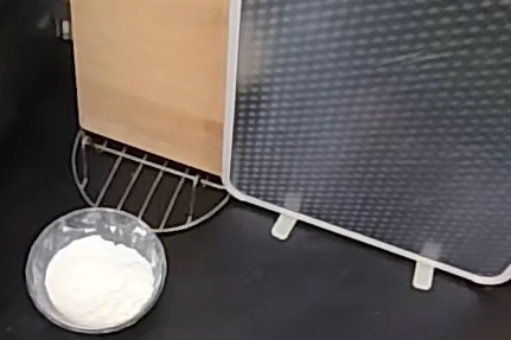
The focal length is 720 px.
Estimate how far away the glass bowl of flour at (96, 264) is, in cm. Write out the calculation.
Edges: (25, 271), (167, 271)
Actual size: about 13.3 cm
Size in the image = 167 - 25 = 142 px
Distance = focal length * actual size / size in the image = 720 * 13.3 / 142 = 67.4 cm
